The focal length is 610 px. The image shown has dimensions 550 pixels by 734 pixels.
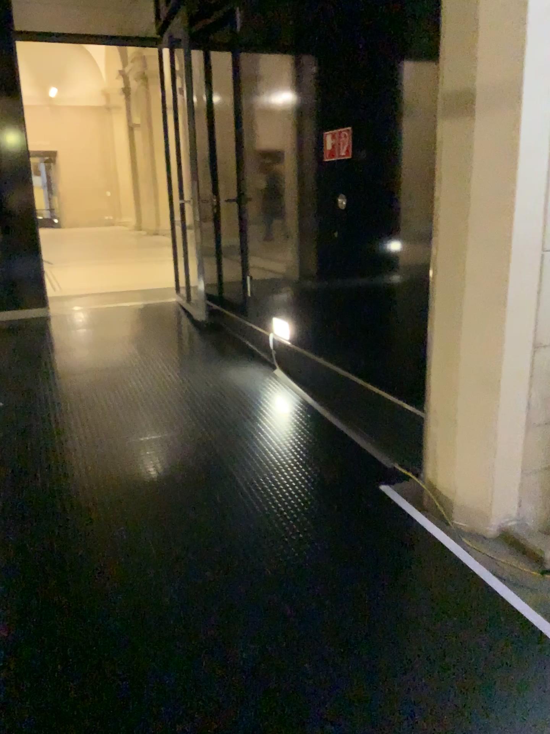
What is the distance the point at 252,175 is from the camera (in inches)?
183

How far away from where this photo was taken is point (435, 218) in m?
2.58

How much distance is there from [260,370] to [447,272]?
2.16 metres

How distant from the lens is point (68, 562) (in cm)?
238

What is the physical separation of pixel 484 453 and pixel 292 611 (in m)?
1.10

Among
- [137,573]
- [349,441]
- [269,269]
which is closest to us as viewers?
[137,573]

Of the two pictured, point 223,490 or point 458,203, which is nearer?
point 458,203

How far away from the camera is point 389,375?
127 inches

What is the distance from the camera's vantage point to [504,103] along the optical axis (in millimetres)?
2283

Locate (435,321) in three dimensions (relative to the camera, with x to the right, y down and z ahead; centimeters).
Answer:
(71, -17, 268)

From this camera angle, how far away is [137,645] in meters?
1.98

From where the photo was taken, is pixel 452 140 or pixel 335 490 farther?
pixel 335 490

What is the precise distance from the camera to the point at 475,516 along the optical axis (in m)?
2.74

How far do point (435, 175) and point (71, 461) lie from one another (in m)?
2.21

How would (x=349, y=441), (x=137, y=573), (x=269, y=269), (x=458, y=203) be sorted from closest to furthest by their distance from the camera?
1. (x=137, y=573)
2. (x=458, y=203)
3. (x=349, y=441)
4. (x=269, y=269)

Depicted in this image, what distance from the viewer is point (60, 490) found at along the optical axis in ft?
9.37

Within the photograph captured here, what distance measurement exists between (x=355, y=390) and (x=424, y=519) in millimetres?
990

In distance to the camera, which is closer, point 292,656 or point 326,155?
point 292,656

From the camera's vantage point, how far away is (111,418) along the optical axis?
3.64 m

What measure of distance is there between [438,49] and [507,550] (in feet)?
6.81

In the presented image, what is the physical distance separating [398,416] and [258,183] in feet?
7.64

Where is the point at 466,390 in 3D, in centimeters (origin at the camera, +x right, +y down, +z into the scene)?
(83, 13, 263)

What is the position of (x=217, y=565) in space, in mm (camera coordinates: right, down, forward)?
(-216, 793, 2361)
